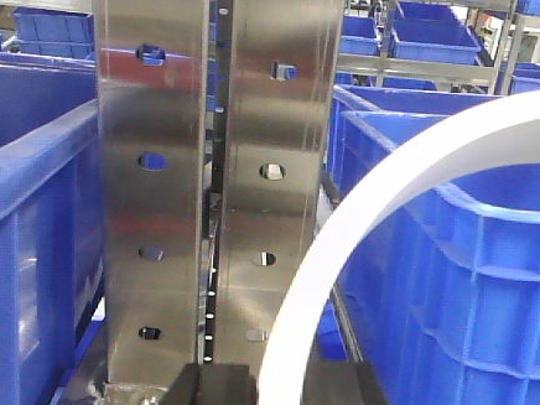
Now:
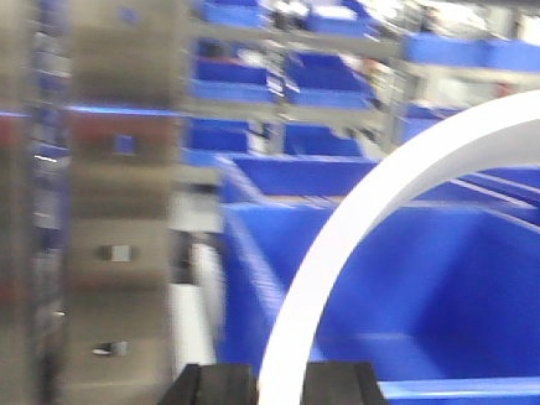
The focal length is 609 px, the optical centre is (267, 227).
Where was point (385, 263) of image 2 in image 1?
[496, 184]
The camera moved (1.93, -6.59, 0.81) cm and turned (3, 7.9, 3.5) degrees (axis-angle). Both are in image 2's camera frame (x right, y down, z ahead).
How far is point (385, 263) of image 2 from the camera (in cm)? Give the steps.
Match in image 1: (496, 184)
Lens distortion: small
With the camera's turn undone = (496, 184) rotated by (-3, -7.9, -3.5) degrees = (402, 206)
Shift in y = 206 - 263 = -57 px
Pixels from centre = 206 - 227 = -21 px
Depth = (focal length · move down - pixels from centre · move ahead) / shift = (609 · (-6.59) - (-21) · 0.81) / (-57) = (-4013.31 - (-17.01)) / (-57) = -3996.3 / (-57) = 70.1 cm
